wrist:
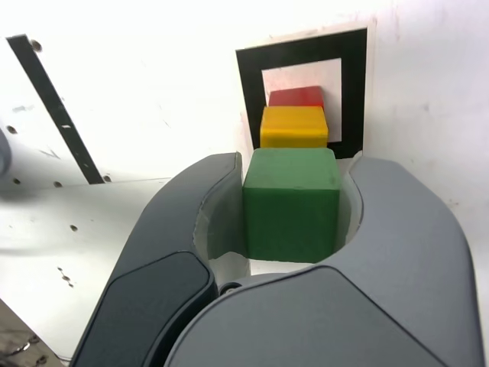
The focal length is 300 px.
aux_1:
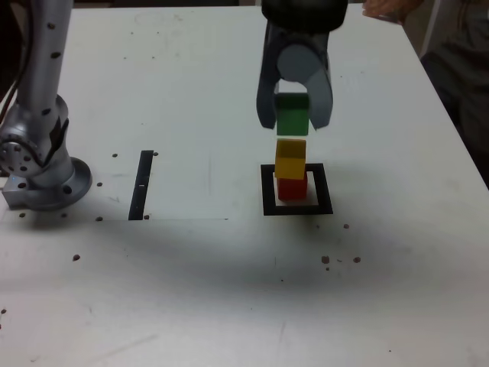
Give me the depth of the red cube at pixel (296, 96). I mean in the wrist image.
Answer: Close to 0.233 m.
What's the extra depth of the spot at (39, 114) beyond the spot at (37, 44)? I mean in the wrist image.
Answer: That's about 0.038 m.
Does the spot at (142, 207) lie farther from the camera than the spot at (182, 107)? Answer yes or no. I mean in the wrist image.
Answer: yes
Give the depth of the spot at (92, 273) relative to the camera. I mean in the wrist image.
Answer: Maybe 0.424 m.
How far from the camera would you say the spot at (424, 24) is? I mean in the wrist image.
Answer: 0.207 m.
